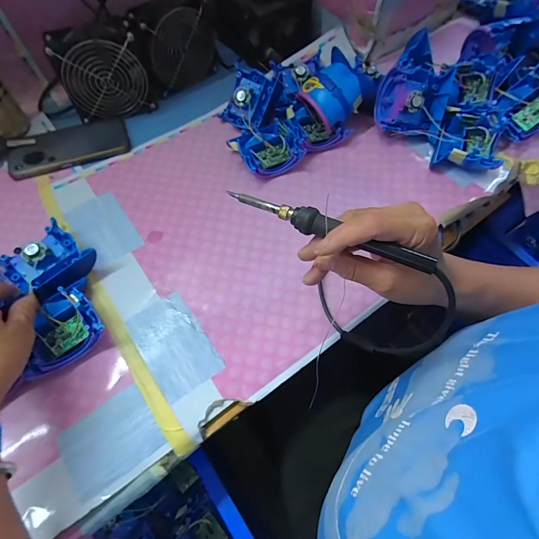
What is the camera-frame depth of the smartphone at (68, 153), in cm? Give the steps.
Opposite edges: (7, 163), (127, 132)
True size across the view ≈ 18.7 cm
Size in the image = sqrt((127 - 7)^2 + (163 - 132)^2) = 124 px
Focal length ≈ 340 px
Distance from the camera = focal length * true size / size in the image = 340 * 18.7 / 124 = 51.3 cm
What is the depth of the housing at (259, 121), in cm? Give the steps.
Opposite edges: (237, 63), (278, 175)
True size across the view ≈ 17.6 cm
Size in the image = sqrt((278 - 237)^2 + (175 - 63)^2) = 119 px
Distance from the camera = focal length * true size / size in the image = 340 * 17.6 / 119 = 50.3 cm
